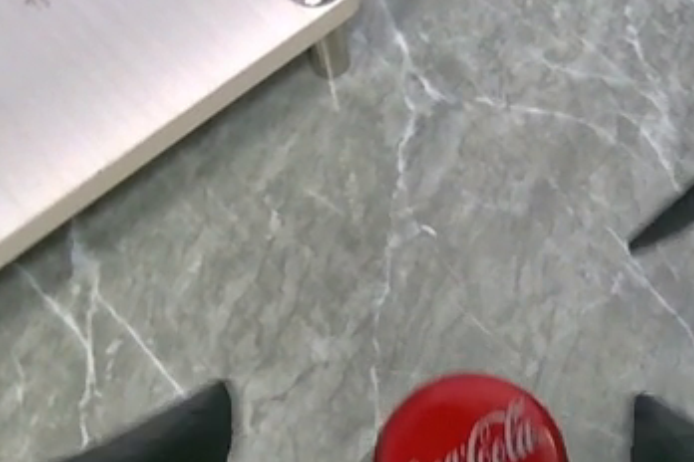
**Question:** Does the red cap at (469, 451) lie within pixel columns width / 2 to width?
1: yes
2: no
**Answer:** 1

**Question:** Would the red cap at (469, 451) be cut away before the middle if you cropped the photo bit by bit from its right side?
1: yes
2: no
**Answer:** 1

